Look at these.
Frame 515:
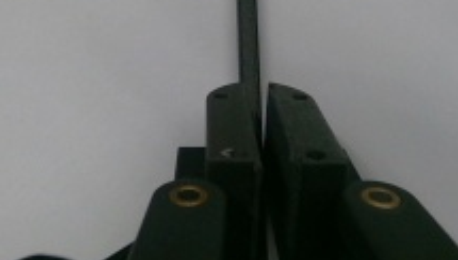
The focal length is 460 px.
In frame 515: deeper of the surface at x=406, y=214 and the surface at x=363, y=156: the surface at x=363, y=156
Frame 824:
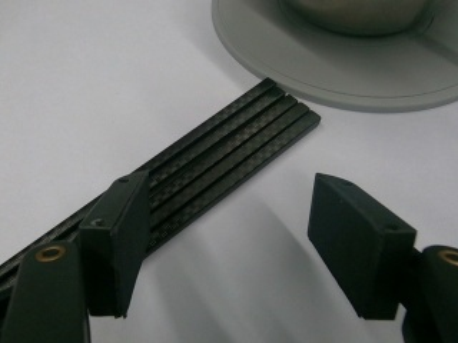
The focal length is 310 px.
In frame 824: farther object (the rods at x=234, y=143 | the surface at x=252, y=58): the surface at x=252, y=58
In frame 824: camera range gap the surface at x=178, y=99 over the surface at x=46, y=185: 25 mm
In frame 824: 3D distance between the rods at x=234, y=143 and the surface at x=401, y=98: 81 mm
